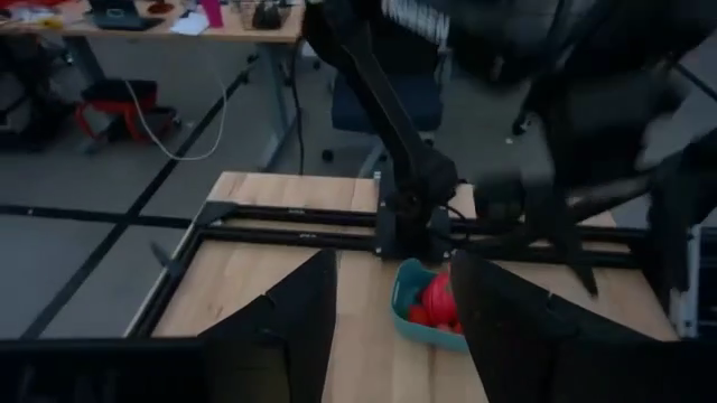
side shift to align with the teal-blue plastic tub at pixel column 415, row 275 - 0.068 m to the right
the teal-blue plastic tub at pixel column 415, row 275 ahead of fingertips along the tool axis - 0.370 m
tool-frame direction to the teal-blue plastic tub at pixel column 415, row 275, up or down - down
